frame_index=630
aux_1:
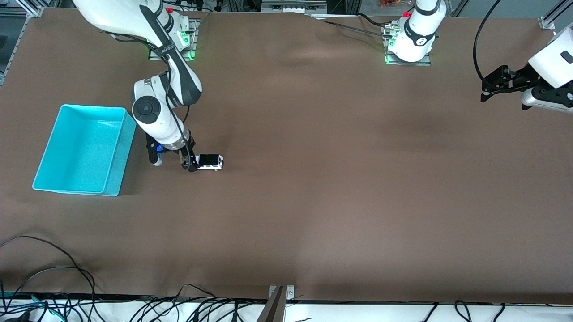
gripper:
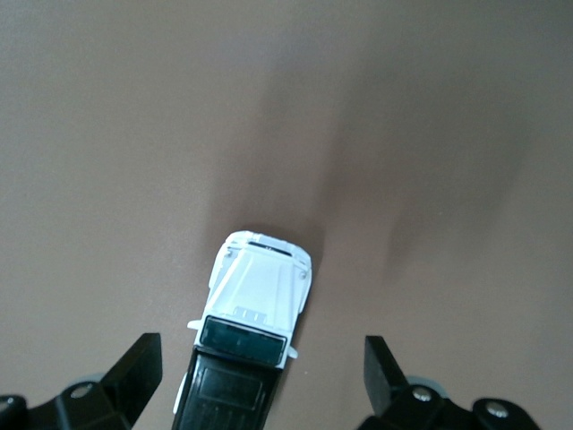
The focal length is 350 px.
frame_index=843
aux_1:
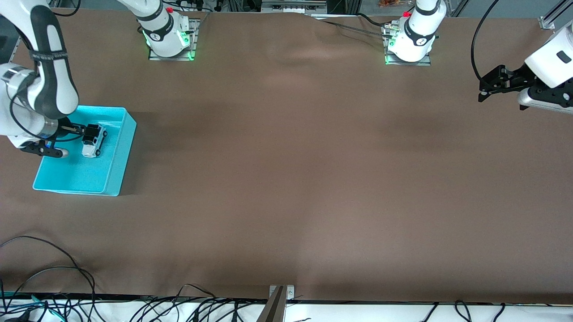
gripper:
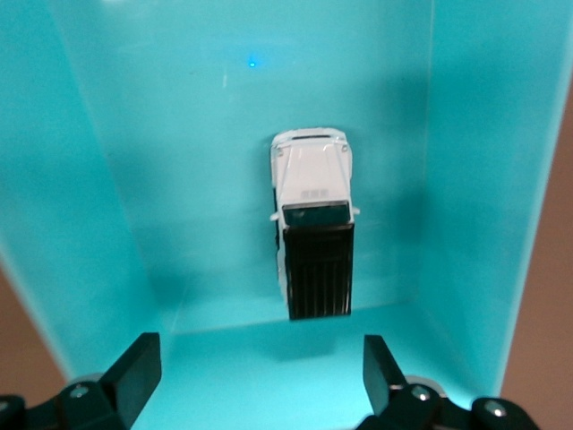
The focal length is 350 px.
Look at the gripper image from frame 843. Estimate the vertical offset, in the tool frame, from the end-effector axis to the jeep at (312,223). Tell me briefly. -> Roughly 50 mm up.
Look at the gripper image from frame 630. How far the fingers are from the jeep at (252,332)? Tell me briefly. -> About 8 mm straight-line.
